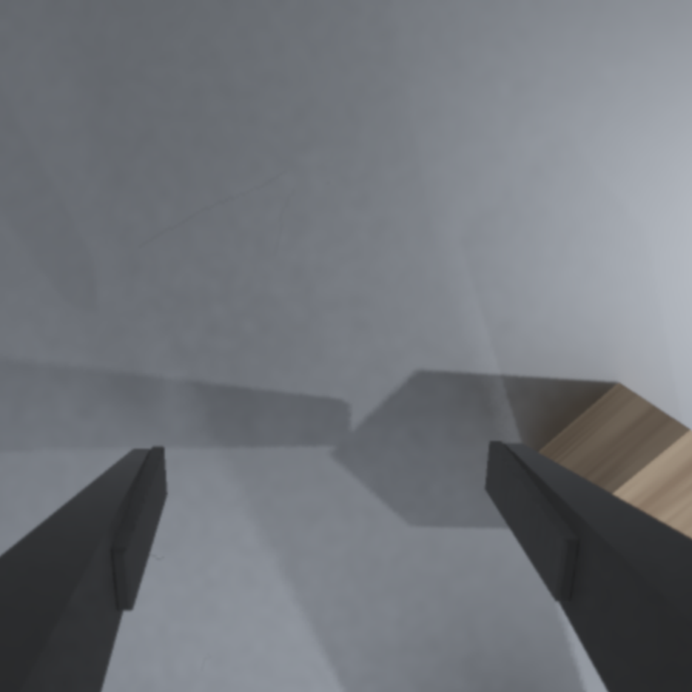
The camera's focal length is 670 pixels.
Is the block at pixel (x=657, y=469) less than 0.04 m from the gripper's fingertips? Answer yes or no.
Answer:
No.
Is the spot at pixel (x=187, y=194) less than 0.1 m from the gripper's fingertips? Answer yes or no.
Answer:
Yes.
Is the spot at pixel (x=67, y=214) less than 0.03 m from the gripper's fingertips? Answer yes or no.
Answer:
No.
